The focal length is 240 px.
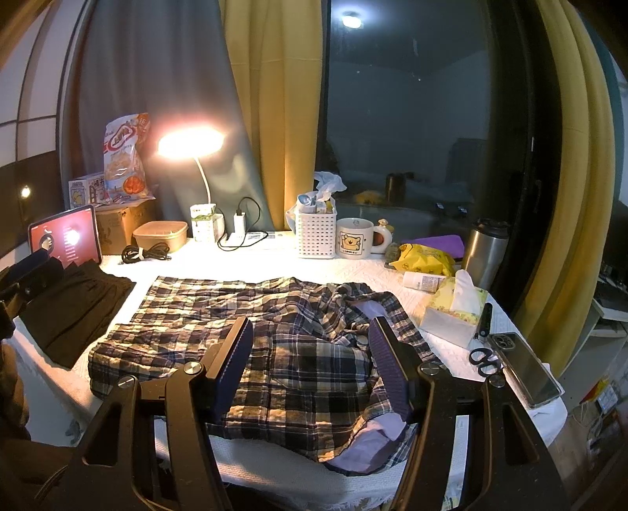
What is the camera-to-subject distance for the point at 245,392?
0.223 m

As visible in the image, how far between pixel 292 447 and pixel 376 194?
0.771 m

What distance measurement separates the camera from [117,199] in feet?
1.804

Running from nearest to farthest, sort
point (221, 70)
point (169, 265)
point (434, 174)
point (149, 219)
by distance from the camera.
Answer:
point (221, 70) < point (169, 265) < point (149, 219) < point (434, 174)

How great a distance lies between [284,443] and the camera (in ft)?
0.628

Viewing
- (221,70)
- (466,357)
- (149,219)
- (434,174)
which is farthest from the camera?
(434,174)

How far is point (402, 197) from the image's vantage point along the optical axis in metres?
0.803

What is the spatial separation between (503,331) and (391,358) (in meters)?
0.412

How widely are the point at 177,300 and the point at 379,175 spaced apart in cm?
70.5

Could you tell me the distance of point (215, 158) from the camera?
543 mm

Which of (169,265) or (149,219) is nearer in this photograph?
(169,265)

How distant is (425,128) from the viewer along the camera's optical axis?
27.25 inches

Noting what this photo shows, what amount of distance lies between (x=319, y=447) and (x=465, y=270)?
15.49 inches

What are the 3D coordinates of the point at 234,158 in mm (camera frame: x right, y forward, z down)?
(-183, 540, -247)

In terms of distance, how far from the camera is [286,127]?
50.0cm

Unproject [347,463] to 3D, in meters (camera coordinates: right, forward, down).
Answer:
(0.036, 0.162, 0.188)

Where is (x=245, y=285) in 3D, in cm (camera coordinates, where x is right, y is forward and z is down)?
(-12.3, 45.3, 5.0)

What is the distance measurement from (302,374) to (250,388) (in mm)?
60

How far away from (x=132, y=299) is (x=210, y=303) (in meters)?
0.187

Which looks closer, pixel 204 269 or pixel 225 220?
pixel 204 269

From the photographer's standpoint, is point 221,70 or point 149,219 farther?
point 149,219

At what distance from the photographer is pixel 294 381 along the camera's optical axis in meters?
0.240

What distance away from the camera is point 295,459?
0.186 m
